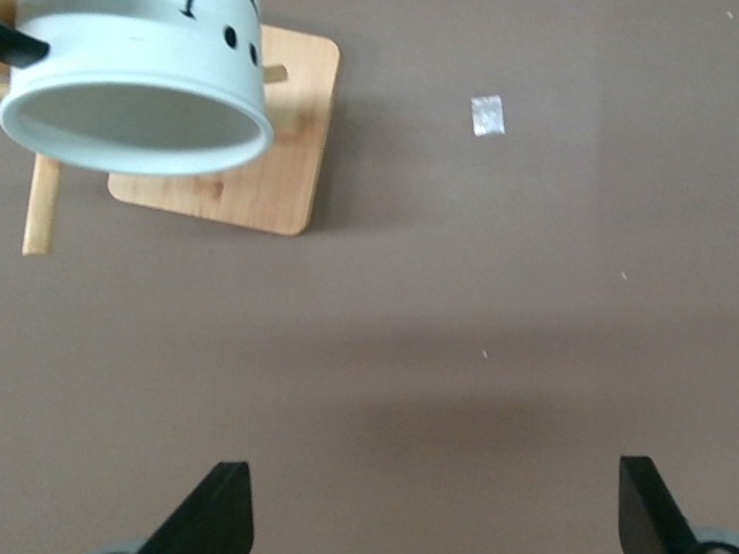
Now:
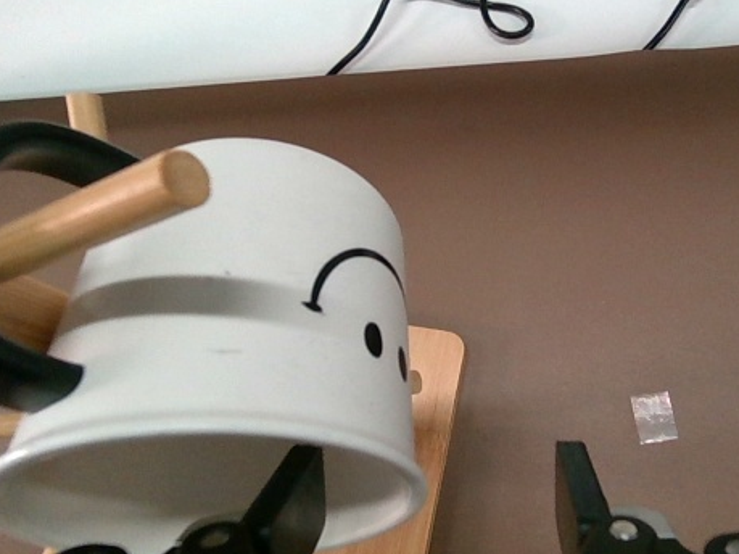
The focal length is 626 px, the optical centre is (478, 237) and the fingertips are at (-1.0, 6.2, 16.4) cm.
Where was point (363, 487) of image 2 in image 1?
[233, 129]
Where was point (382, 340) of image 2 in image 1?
[236, 38]
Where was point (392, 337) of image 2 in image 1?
[244, 36]
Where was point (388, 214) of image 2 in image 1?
out of view
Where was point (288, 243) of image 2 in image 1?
out of view
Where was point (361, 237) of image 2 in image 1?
out of view
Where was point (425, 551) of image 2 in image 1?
[310, 204]
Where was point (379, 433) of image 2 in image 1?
[236, 92]
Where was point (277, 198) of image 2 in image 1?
out of view
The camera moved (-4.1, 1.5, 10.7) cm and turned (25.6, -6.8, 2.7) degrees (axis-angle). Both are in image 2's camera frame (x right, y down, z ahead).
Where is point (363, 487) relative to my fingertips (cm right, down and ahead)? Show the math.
Same point in image 1: (233, 129)
Lens distortion: small
With the camera's turn undone = (233, 129) rotated by (-25.6, 6.8, -2.7) degrees = (313, 423)
Parallax in y = 423 - 487 = -64 px
Pixels from centre = 423 - 237 = 186 px
Depth = (focal length * move down - pixels from centre * move ahead) / parallax = (626 * 1.5 - 186 * 10.7) / (-64) = (939 - 1990.2) / (-64) = -1051.2 / (-64) = 16.4 cm
Right of the camera = (x - centre x) * depth / focal length = (363 - 478) * 16.4 / 626 = -3.0 cm
Down from the camera = (y - centre y) * depth / focal length = (487 - 237) * 16.4 / 626 = 6.5 cm
Offset = (right, down, depth) - fingertips = (-3.0, 6.5, 16.4) - (-1.0, 6.2, 16.4) = (-2.0, 0.3, 0.0) cm
Is that point where the fingertips would close? maybe
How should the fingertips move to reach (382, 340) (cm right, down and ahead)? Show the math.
Same point in image 1: (236, 38)
Lens distortion: small
With the camera's turn undone = (236, 38) rotated by (-25.6, 6.8, -2.7) degrees = (324, 336)
Parallax in x = 324 - 382 = -58 px
Pixels from centre = 324 - 478 = -154 px
Depth = (focal length * move right - pixels from centre * move ahead) / parallax = (626 * (-4.1) - (-154) * 10.7) / (-58) = (-2566.6 - (-1647.8)) / (-58) = -918.8 / (-58) = 15.8 cm
Right of the camera = (x - centre x) * depth / focal length = (382 - 478) * 15.8 / 626 = -2.4 cm
Down from the camera = (y - centre y) * depth / focal length = (340 - 237) * 15.8 / 626 = 2.6 cm
Offset = (right, down, depth) - fingertips = (-2.4, 2.6, 15.8) - (-1.0, 6.2, 16.4) = (-1.4, -3.6, -0.6) cm
Is that point where the fingertips would close? no
